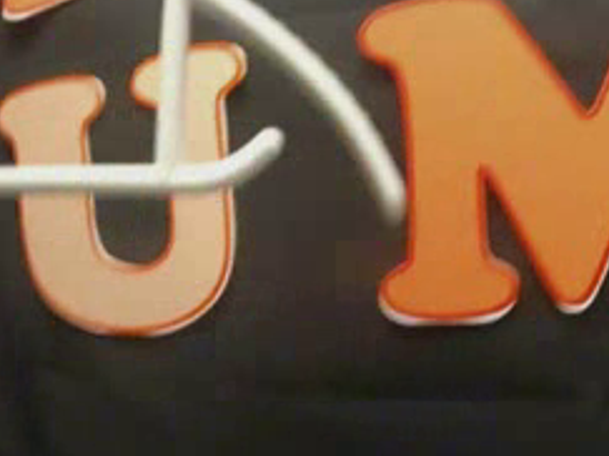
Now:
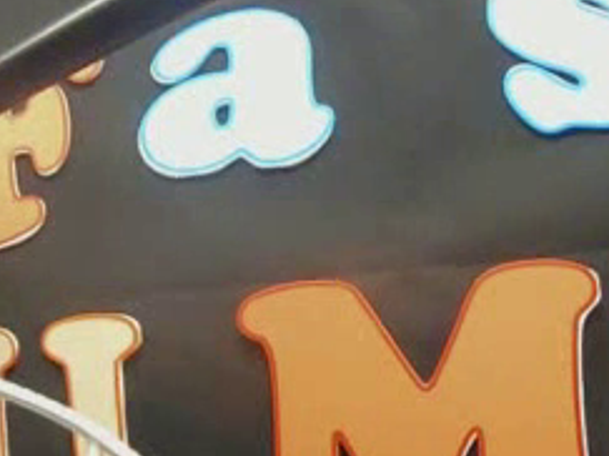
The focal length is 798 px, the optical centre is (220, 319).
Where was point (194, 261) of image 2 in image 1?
out of view
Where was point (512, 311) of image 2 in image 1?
out of view
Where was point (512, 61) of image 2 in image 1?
out of view
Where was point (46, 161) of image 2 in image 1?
out of view
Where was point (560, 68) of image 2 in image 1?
out of view
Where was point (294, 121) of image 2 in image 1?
out of view
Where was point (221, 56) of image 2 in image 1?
out of view
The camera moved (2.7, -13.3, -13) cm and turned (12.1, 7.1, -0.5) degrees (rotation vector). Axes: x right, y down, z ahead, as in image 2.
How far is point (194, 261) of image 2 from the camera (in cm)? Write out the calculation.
Match in image 1: out of view, so can't triangulate
Estimated depth ≈ 95.2 cm
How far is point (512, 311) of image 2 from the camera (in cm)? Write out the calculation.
Match in image 1: out of view, so can't triangulate
Estimated depth ≈ 81.6 cm
